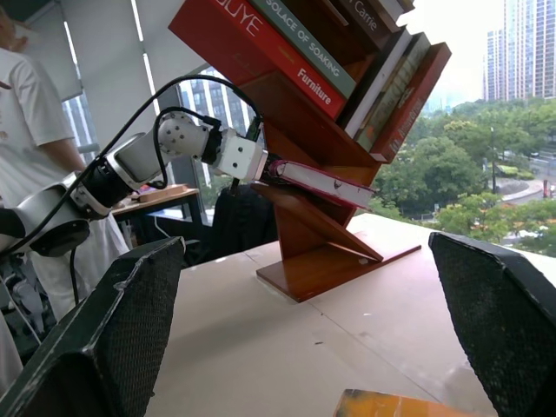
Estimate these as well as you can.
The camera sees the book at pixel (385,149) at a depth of 49.9 centimetres.
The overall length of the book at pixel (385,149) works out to 19.8 centimetres.
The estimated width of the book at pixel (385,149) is 3.2 centimetres.
